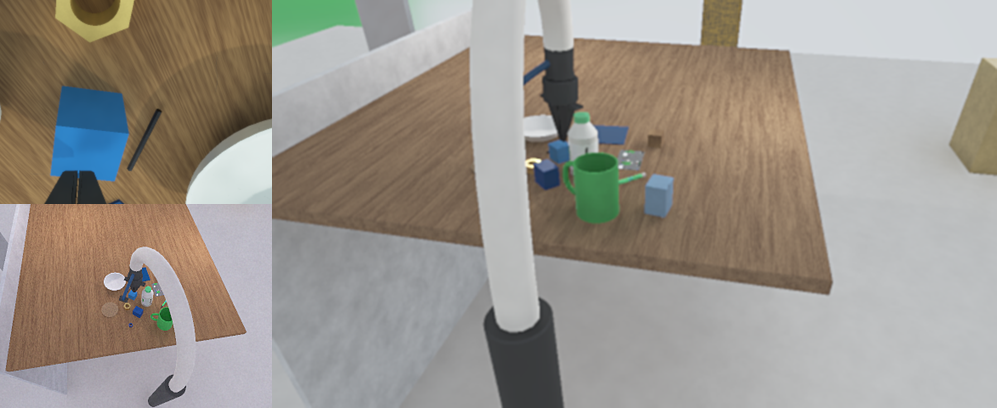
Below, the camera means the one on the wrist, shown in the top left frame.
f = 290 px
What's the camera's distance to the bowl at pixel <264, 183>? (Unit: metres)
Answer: Estimated at 0.22m.
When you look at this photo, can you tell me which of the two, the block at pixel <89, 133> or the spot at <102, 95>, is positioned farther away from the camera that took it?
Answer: Looks like the spot at <102, 95>.
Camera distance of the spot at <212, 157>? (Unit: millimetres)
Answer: That's 169mm.
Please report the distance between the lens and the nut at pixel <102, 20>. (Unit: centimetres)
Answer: Roughly 13cm from the viewpoint.
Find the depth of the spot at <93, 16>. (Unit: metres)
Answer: The depth is 0.13m.
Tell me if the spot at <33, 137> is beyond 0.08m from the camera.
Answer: Yes.
